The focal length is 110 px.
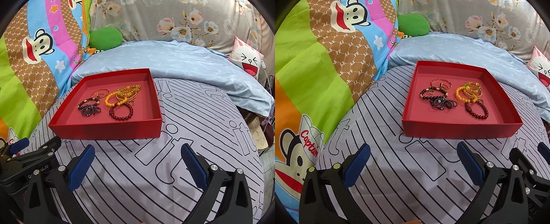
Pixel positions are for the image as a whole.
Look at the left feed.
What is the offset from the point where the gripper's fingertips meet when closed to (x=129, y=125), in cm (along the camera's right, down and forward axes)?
(-1.5, -2.2, 3.6)

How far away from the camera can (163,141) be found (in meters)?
0.189

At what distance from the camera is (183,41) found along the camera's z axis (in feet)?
2.754

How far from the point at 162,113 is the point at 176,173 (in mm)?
136

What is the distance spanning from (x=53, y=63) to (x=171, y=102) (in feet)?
1.623

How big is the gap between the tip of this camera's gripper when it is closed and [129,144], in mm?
66

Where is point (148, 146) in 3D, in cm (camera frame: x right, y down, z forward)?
(1.9, 5.4, 18.5)

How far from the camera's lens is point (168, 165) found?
156mm

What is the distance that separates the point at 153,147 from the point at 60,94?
1.467ft

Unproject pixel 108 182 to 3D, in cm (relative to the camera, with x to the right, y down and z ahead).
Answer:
(-4.8, 10.7, 14.3)

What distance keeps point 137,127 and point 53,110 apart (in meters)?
0.330

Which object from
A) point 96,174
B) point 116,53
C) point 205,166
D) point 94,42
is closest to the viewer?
point 205,166

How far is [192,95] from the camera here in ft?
0.944

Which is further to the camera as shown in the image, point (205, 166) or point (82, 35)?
point (82, 35)

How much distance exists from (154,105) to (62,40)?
0.610 meters

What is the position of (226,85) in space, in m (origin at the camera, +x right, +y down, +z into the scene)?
(0.369, -0.127, 0.316)

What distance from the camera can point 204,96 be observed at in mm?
279

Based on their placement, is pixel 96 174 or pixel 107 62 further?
pixel 107 62

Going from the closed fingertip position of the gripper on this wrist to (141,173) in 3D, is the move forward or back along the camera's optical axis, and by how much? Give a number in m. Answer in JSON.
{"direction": "forward", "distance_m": 0.023}

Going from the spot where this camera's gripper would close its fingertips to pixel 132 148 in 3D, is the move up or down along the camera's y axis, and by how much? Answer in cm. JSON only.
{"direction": "down", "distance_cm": 2.2}

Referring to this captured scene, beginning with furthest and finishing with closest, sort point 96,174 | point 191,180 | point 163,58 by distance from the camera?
point 163,58, point 96,174, point 191,180

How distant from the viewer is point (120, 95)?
11.43 inches

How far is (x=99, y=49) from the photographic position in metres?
0.776

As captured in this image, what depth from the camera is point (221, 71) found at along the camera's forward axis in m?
0.375

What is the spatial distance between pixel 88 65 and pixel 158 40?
818 millimetres

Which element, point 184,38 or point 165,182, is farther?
point 184,38

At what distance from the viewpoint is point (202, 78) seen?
336 millimetres
